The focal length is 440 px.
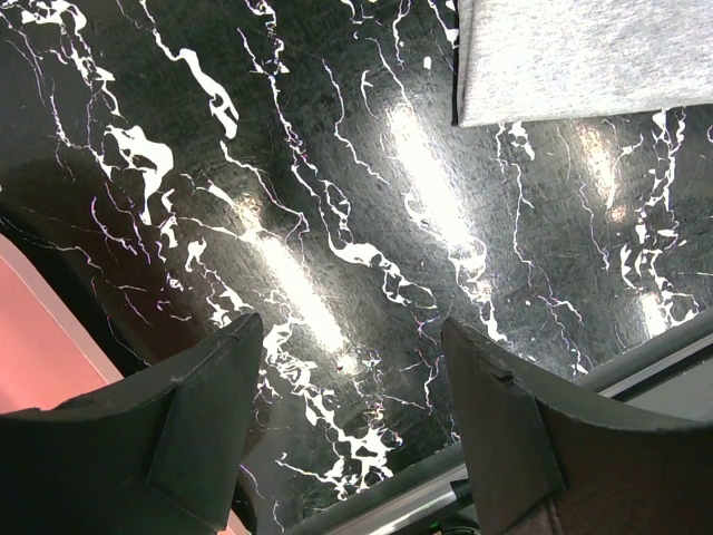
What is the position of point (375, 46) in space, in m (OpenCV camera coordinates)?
(0.010, -0.130, 0.249)

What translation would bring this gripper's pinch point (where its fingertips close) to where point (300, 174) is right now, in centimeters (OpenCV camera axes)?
(-3.3, -7.9, 11.6)

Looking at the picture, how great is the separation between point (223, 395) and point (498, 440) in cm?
6.6

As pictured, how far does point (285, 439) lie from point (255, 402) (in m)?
0.039

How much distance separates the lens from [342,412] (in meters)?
0.320

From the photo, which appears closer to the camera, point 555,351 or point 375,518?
point 555,351

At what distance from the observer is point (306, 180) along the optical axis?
0.267 meters

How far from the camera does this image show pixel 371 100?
25.7 cm

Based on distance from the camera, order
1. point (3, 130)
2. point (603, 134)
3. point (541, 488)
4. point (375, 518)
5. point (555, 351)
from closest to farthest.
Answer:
point (541, 488)
point (3, 130)
point (603, 134)
point (555, 351)
point (375, 518)

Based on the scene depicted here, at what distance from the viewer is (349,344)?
0.304 metres

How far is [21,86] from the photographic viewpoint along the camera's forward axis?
23.4 cm

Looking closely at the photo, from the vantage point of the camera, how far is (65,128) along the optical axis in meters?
0.243

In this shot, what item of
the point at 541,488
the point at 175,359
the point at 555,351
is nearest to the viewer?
the point at 541,488

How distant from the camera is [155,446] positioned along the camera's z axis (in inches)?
2.84

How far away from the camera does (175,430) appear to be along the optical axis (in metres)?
0.080

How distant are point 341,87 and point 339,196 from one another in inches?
2.51

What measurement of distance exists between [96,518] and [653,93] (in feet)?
1.027

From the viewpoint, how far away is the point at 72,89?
0.779 feet

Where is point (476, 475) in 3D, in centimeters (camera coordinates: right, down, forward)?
(3.1, 5.3, 11.1)

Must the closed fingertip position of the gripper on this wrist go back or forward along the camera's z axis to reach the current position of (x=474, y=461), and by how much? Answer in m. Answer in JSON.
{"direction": "back", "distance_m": 0.035}

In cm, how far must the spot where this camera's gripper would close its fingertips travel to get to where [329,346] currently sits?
15.8

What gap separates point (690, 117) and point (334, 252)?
0.824 ft

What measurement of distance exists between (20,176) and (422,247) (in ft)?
0.801

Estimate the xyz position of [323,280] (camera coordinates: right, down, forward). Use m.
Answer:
(-0.023, 0.006, 0.287)

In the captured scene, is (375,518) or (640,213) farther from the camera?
(375,518)

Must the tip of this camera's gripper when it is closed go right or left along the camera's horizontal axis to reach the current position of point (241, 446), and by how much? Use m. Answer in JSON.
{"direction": "left", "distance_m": 0.033}

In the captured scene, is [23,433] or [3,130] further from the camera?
[3,130]
